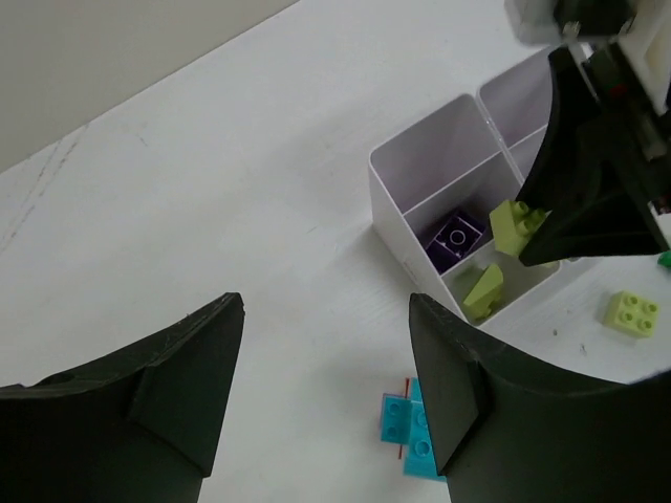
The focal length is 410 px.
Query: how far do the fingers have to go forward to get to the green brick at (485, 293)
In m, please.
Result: 0.118 metres from the fingertips.
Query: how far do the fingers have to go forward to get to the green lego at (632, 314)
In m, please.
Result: 0.102 metres from the fingertips.
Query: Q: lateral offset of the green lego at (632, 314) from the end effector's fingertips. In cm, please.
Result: 26.4 centimetres to the right to line up with the green lego at (632, 314).
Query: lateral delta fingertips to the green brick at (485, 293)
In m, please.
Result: About 0.135 metres to the right, I think.
